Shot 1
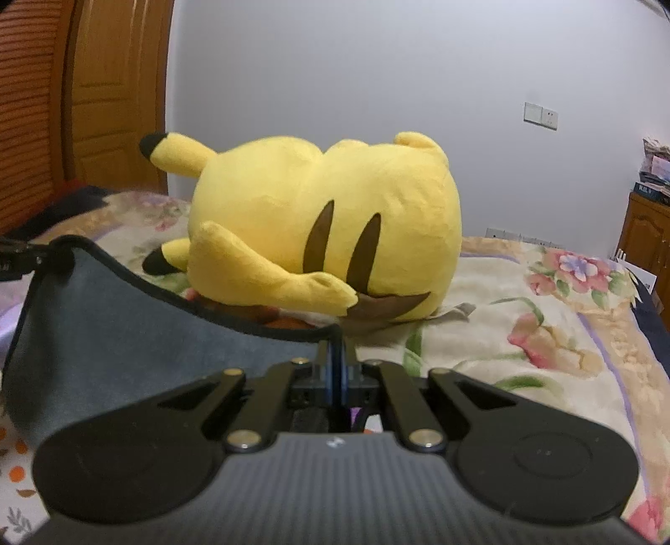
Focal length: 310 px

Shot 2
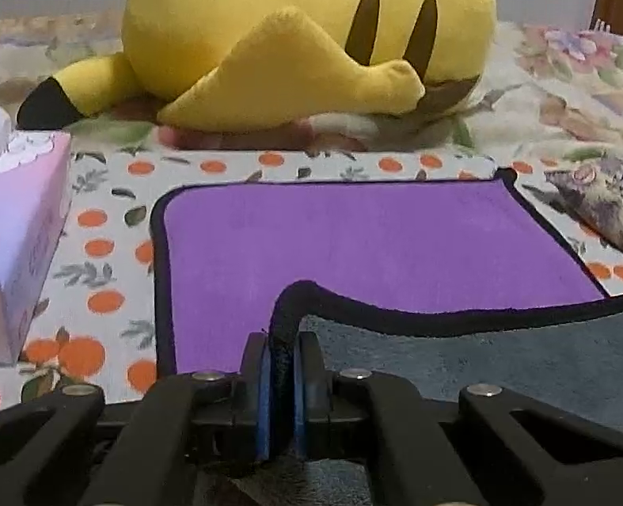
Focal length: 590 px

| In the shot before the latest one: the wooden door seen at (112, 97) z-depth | 1.1 m |
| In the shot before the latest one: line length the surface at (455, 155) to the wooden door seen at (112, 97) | 1.7 m |
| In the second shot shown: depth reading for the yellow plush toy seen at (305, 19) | 0.4 m |
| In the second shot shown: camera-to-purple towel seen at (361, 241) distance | 0.4 m |
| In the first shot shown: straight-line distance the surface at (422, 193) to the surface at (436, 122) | 1.1 m |
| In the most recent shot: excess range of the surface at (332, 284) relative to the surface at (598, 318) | 0.1 m |
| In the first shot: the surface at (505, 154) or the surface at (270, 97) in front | The surface at (505, 154) |
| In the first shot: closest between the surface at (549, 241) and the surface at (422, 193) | The surface at (422, 193) |
